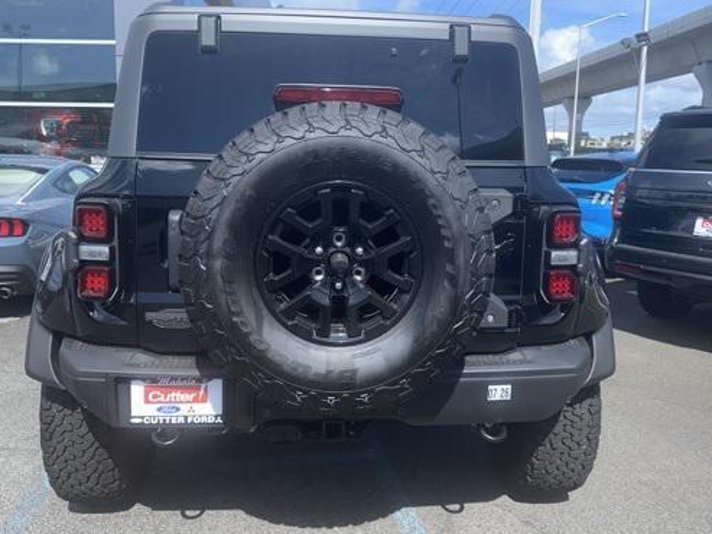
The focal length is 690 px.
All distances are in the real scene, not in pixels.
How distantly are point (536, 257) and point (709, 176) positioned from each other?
139 inches

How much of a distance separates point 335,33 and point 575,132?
59861mm

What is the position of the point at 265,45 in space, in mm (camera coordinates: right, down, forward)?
(-366, -894, 2761)

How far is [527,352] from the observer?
2734 millimetres

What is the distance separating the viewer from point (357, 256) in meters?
2.35

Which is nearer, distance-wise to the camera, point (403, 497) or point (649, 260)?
point (403, 497)

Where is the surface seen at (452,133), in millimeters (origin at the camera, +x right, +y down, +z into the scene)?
(394, -545, 2807)

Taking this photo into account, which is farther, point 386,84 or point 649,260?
point 649,260

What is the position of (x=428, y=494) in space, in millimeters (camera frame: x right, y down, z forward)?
(337, 1061, 3266)

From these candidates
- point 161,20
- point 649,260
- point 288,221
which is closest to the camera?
point 288,221

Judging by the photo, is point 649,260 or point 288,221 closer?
point 288,221

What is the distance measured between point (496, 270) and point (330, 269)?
72 centimetres

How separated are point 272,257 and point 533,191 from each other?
3.53ft

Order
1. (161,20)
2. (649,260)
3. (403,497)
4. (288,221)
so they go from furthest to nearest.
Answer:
(649,260) > (403,497) > (161,20) > (288,221)

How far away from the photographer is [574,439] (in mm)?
3074

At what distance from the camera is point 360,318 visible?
242 cm

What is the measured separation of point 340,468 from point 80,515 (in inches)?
48.0

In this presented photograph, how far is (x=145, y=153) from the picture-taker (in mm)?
2648

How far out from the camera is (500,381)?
2.62 m

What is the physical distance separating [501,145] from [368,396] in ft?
3.90

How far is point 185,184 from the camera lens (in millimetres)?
2554

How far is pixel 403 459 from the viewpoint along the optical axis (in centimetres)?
362

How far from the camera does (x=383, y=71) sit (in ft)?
9.22
